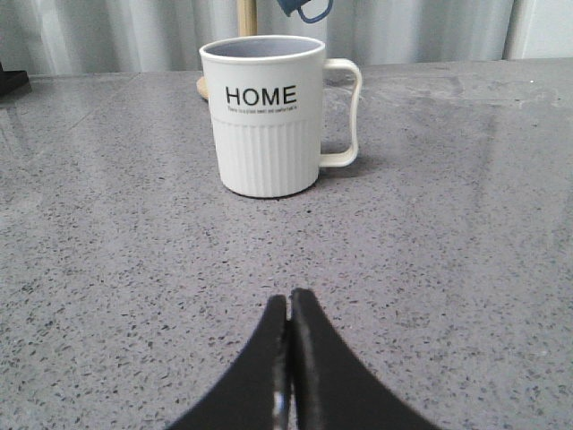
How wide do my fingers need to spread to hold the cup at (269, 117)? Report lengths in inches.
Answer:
~4.1 inches.
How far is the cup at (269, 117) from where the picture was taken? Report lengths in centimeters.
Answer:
~27.5 centimeters.
